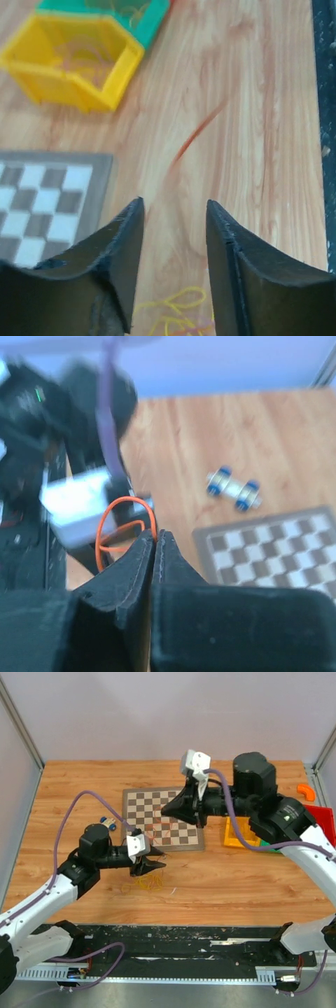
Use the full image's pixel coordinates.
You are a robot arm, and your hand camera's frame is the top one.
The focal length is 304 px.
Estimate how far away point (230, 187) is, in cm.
36.6
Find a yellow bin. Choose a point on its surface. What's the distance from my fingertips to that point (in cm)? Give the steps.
Where the fingertips would meet: at (174, 206), depth ≈ 14.9 cm
Yellow bin: at (71, 60), depth ≈ 51.4 cm
Forward = object depth - fingertip depth = 51.4 - 14.9 = 36.5 cm
Right of the fingertips ≈ -17.9 cm
Down from the fingertips ≈ -20.7 cm
Total distance = sqrt(forward^2 + right^2 + down^2) = sqrt(36.5^2 + (-17.9)^2 + (-20.7)^2) = 45.6 cm
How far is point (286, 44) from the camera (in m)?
0.472
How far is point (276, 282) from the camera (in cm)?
5.1
